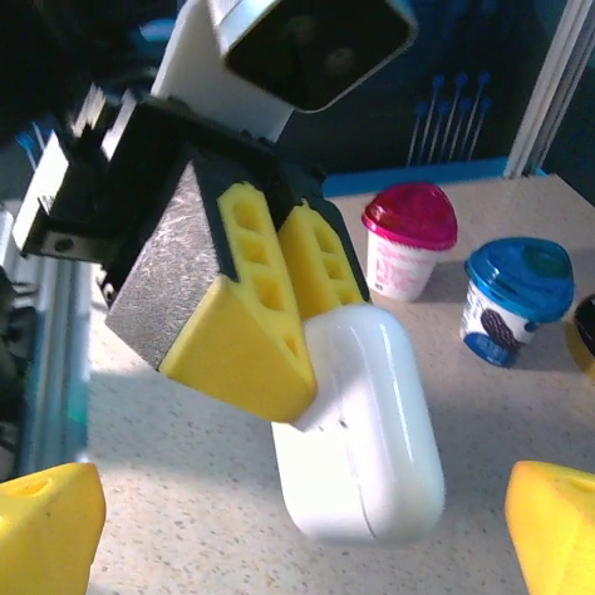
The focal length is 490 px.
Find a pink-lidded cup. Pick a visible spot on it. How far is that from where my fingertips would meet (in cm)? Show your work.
Where the fingertips would meet: at (305, 488), depth ≈ 9.3 cm
Pink-lidded cup: at (409, 220), depth ≈ 49.9 cm
Forward = object depth − fingertip depth = 49.9 − 9.3 = 40.6 cm
Right of the fingertips ≈ 11.2 cm
Down from the fingertips ≈ -12.2 cm
Straight-line distance = √(forward² + right² + down²) = √(40.6² + 11.2² + (-12.2)²) = 43.8 cm
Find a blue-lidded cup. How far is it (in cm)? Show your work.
Location: (520, 276)
Edge pixels: (513, 364), (523, 237)
Size in pixels = √((523 − 513)² + (364 − 237)²) = 127 px
Physical size ≈ 12.6 cm
Distance = focal length × physical size / size in pixels = 490 × 12.6 / 127 = 48.6 cm
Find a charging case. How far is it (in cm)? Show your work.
Location: (362, 477)
Edge pixels: (334, 310), (372, 542)
Size in pixels = √((372 − 334)² + (542 − 310)²) = 235 px
Physical size ≈ 5.6 cm
Distance = focal length × physical size / size in pixels = 490 × 5.6 / 235 = 11.7 cm
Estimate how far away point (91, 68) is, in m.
0.176
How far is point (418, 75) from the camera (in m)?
0.690
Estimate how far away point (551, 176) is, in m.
0.781
